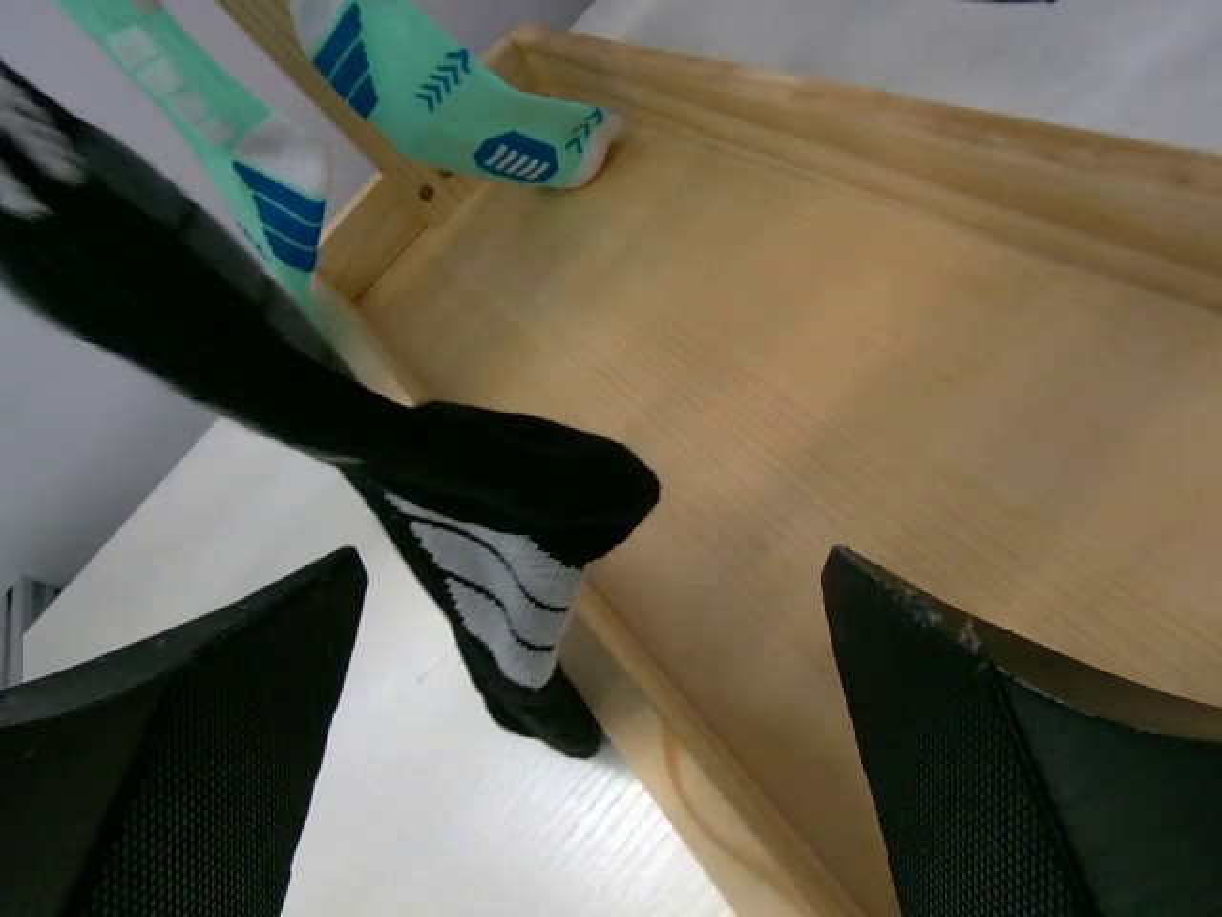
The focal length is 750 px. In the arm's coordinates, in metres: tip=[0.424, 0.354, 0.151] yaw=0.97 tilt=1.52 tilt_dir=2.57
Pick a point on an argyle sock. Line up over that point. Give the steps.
Argyle sock: at (447, 113)
Going straight down, the gripper lands at: (592, 566)
Error right in the image ≈ -0.112 m
Error up in the image ≈ 0.322 m
Image right, in the arm's axes = (cos(yaw), sin(yaw)) = (cos(0.97), sin(0.97)) = (0.565, 0.825)
Image up, in the arm's axes = (-sin(yaw), cos(yaw)) = (-0.825, 0.565)
Move = error right · image right + error up · image up = -0.112 · (0.565, 0.825) + 0.322 · (-0.825, 0.565) = (-0.329, 0.090) m
Goal = tip + move = (0.424, 0.354) + (-0.329, 0.090) = (0.095, 0.444) m
Distance to move = √((-0.329)² + 0.090²) = 0.341 m
Already lined up (within 0.02 m)? 0.341 ≥ 0.02, so no
